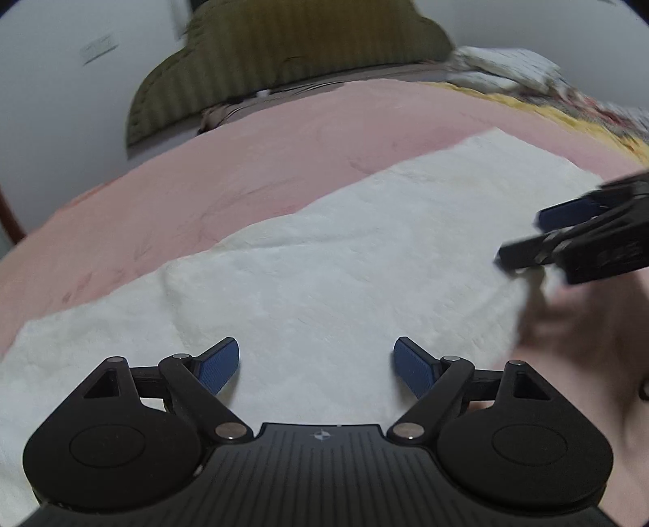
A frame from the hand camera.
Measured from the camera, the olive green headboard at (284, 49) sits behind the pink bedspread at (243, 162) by 715 mm.
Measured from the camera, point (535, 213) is 201 mm away.
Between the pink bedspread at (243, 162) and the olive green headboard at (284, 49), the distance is 1118 mm.
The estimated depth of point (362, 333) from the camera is 160 mm.
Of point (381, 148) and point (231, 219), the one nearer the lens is point (231, 219).
